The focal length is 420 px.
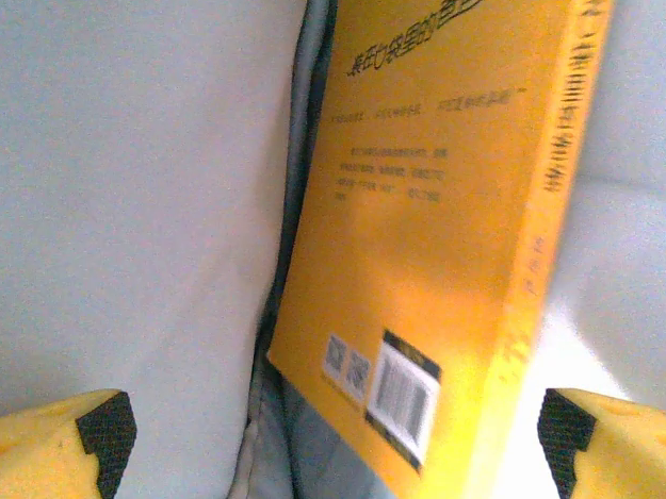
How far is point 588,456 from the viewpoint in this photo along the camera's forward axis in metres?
0.077

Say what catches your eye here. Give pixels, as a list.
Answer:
- orange book (431, 237)

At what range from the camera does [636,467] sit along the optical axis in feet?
0.213

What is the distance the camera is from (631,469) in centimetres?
6.6

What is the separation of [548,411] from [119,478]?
0.094m

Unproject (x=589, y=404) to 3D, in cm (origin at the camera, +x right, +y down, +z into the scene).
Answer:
(4.9, 3.0, 7.9)

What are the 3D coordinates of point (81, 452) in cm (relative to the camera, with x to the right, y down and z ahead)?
(-4.6, 3.8, 7.6)

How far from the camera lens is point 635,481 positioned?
0.065 metres

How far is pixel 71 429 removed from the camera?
0.243 ft

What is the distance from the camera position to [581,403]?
0.080 m

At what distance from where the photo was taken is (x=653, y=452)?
0.206 feet

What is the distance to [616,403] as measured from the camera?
8.1 centimetres
